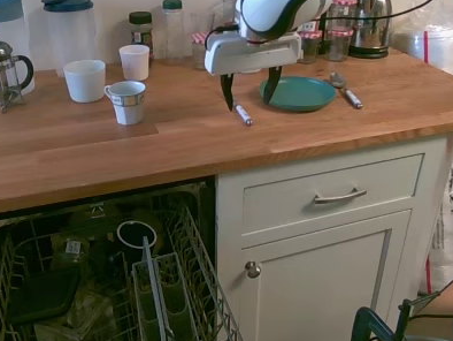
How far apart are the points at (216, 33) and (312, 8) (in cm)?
19.5
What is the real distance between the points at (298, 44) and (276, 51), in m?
0.046
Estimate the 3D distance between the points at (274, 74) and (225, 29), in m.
0.157
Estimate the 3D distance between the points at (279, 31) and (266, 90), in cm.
28.9
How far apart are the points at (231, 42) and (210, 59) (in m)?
0.051
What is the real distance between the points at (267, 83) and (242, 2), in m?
0.285
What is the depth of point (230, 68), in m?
0.895
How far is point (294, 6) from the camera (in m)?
0.673
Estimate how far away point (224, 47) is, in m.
0.865
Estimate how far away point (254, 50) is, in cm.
89.4
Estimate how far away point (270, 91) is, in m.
0.971
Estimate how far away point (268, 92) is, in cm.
97.5
